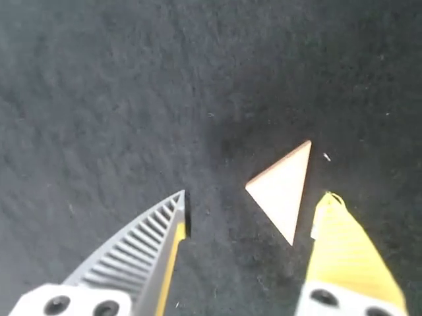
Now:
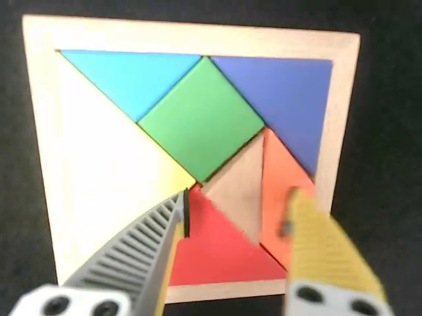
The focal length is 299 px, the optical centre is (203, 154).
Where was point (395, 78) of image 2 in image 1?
out of view
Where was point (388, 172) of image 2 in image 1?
out of view
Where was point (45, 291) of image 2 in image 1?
on the gripper
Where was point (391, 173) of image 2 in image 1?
out of view
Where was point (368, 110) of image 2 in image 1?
out of view
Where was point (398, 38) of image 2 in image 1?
out of view
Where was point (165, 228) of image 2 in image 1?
on the gripper
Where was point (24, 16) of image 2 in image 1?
out of view
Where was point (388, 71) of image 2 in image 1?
out of view
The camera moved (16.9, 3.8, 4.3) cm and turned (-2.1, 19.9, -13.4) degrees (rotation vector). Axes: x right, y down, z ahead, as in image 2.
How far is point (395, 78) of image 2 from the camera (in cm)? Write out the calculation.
Match in image 1: out of view, so can't triangulate
Depth ~ 13.0 cm
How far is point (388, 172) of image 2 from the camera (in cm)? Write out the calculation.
Match in image 1: out of view, so can't triangulate
Depth ~ 14.3 cm
